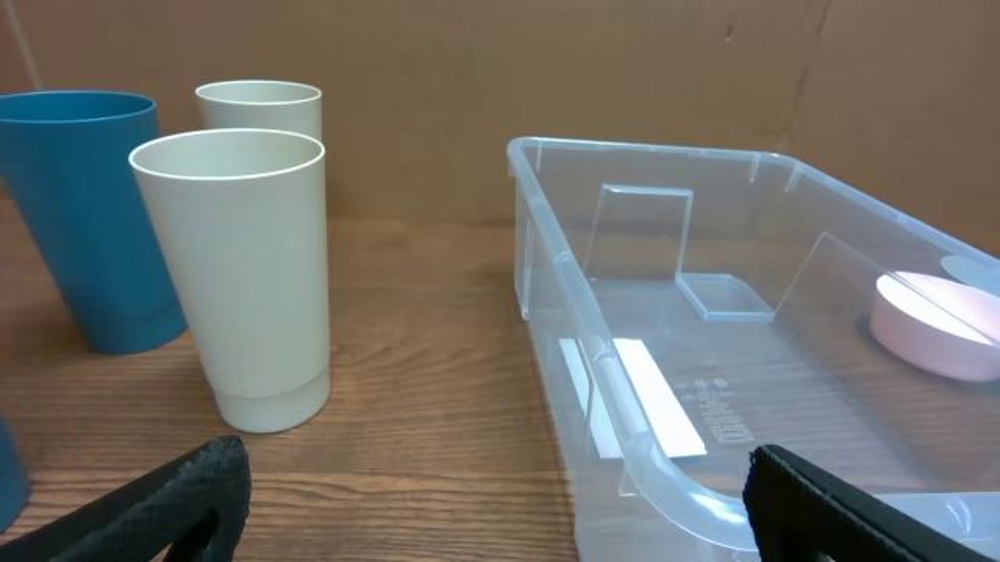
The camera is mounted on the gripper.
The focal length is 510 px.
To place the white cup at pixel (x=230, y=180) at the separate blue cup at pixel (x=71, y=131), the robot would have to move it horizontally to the left in the image.
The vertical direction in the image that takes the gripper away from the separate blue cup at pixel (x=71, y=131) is down.
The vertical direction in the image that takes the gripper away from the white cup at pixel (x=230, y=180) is down.
